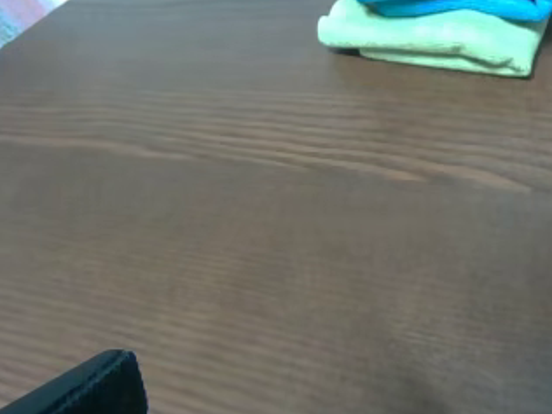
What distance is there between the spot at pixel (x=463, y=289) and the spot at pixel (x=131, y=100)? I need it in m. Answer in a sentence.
The straight-line distance between the spot at pixel (x=463, y=289) and the spot at pixel (x=131, y=100) is 0.307 meters.

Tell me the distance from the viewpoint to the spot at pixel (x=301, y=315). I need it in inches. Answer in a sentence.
The distance between the lens and the spot at pixel (x=301, y=315) is 11.1 inches.

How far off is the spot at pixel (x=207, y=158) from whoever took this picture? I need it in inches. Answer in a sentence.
The spot at pixel (x=207, y=158) is at a depth of 15.3 inches.

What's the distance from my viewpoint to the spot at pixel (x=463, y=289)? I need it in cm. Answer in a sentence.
The spot at pixel (x=463, y=289) lies at roughly 26.5 centimeters from the camera.

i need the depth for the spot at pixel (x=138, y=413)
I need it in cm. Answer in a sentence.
The estimated depth of the spot at pixel (x=138, y=413) from the camera is 10.6 centimeters.

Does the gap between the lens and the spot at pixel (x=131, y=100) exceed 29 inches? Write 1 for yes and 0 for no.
0

